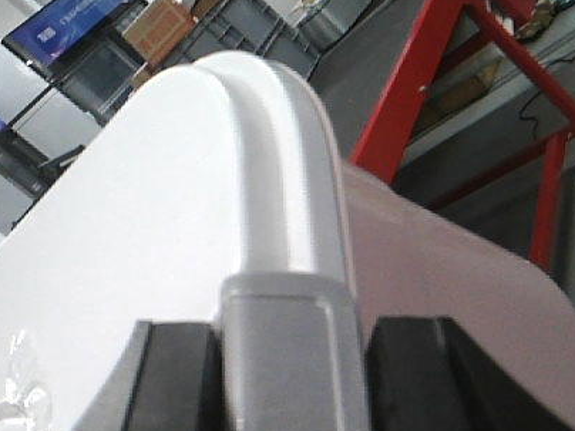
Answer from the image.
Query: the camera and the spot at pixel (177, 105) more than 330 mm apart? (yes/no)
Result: no
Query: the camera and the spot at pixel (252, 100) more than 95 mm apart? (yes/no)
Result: yes
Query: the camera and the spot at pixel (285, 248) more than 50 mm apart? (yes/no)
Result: yes
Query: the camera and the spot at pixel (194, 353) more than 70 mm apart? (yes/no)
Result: yes
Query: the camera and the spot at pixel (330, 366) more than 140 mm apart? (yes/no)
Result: no
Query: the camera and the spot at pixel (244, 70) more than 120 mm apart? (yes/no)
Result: yes
